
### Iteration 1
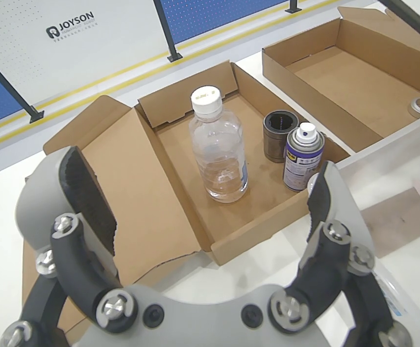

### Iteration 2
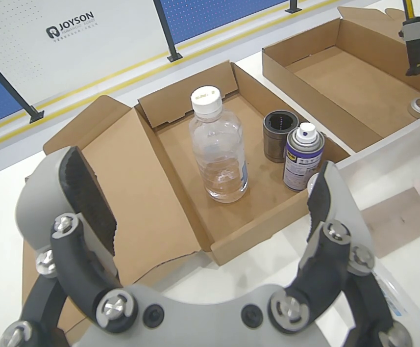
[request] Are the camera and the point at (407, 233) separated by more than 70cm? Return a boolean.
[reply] False
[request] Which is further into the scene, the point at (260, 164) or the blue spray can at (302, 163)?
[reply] point at (260, 164)
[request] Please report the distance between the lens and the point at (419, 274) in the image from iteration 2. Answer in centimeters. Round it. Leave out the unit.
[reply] 27
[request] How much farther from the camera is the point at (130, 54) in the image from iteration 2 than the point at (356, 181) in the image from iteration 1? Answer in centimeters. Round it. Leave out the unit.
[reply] 186
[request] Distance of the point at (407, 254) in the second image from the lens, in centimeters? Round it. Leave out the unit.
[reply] 28
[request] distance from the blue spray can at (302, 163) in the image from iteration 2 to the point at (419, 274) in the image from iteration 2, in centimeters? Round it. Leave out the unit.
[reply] 18
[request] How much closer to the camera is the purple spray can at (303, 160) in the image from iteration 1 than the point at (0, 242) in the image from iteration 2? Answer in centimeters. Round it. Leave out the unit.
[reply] 10
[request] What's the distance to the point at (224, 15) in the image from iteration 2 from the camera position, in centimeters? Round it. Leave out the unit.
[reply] 225
